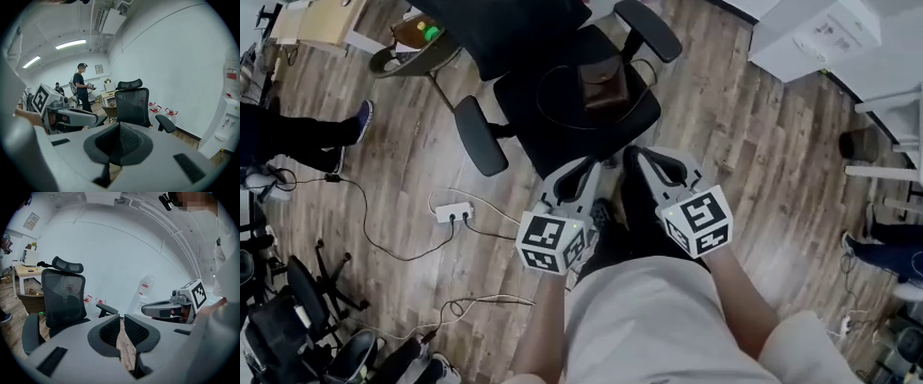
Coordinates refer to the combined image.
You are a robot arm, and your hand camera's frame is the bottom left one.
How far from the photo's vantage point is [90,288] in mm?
1100

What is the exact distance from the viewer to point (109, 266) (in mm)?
1121

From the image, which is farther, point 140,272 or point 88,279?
point 140,272

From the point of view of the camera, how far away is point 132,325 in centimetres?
7.7

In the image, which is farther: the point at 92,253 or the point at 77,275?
the point at 92,253

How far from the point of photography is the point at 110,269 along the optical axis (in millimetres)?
1135

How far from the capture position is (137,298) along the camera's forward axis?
47.47 inches

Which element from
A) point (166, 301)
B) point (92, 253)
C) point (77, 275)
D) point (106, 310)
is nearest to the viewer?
point (166, 301)

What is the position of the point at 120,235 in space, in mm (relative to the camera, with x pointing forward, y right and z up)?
(1040, -8, 1207)

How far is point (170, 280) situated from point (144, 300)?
1.297m

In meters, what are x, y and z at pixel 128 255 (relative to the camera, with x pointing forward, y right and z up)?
(1.154, 0.167, 0.704)

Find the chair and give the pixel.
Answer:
(62,297)

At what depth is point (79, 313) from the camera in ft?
1.814

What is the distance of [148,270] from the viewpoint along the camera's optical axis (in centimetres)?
129.3

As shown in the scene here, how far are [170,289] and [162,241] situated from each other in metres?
1.584

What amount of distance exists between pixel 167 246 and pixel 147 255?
980 millimetres

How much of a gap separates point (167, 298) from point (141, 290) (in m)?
1.242

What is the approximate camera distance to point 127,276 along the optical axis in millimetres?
1228
